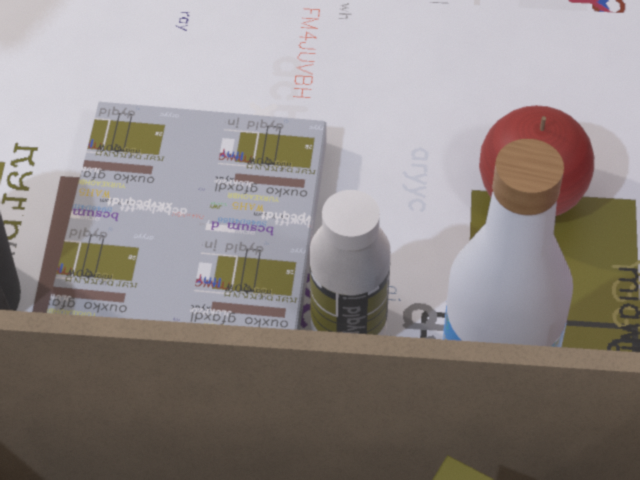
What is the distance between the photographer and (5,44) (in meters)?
1.093

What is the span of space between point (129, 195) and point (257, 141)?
0.279 feet

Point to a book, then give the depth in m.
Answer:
(192, 217), 0.987 m

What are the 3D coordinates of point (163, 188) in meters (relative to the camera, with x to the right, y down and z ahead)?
(-0.093, -0.031, 0.999)

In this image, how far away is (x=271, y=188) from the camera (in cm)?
99.9

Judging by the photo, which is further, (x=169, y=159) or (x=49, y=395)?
(x=169, y=159)

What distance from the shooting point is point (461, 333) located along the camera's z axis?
32.43 inches

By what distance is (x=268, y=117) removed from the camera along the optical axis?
3.378ft

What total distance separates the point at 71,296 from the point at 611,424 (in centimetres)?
32.6

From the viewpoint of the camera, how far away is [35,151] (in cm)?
104.2

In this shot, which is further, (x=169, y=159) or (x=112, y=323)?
(x=169, y=159)

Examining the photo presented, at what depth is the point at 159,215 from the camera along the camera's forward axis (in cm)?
98.8

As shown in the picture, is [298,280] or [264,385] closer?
[264,385]

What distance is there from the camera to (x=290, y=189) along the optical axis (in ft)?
3.275

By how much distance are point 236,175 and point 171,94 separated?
9.4 centimetres

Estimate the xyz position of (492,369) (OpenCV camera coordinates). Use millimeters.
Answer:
(78, 58, 761)

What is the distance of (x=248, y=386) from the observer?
79.1 centimetres

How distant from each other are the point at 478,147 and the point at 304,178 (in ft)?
0.381
